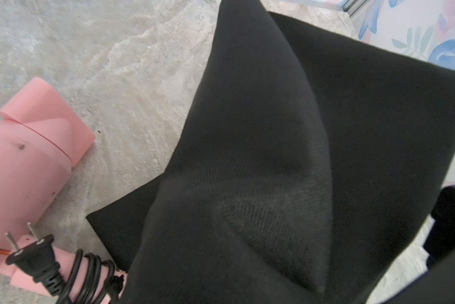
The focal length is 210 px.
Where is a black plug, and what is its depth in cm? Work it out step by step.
Position in the image: (34, 259)
Edges: (27, 245), (52, 296)
Span in pixels = sqrt((52 - 27)^2 + (296 - 245)^2) = 57 px
Physical span: about 4.0 cm
Depth = focal length * physical span / span in pixels = 210 * 4.0 / 57 = 14.7 cm
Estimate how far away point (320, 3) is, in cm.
53.9
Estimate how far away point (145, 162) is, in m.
0.255
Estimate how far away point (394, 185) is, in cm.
8.0
